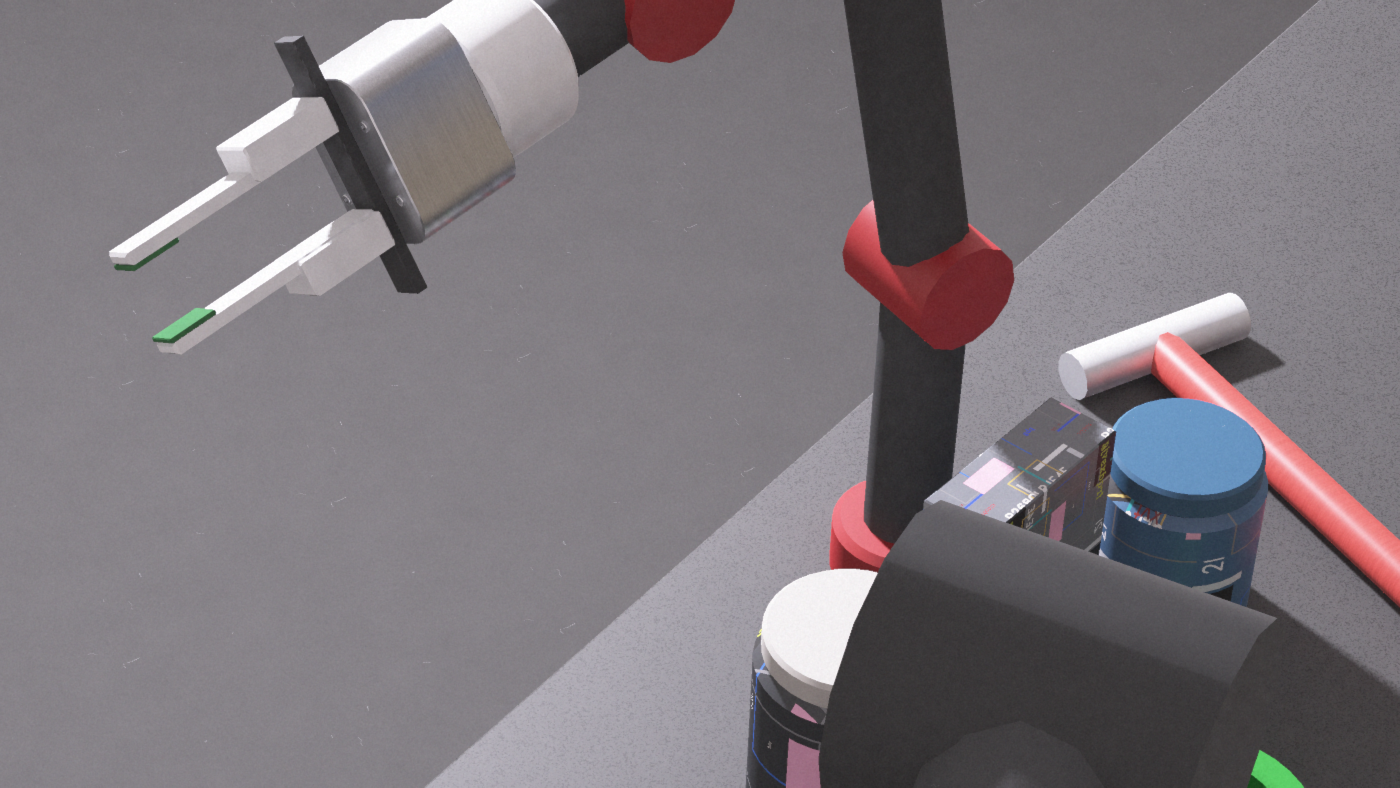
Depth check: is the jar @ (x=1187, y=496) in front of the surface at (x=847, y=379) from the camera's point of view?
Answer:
yes
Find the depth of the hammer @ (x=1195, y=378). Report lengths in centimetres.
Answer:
179 cm
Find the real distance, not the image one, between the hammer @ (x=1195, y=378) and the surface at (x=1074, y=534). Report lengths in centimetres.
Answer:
26 cm
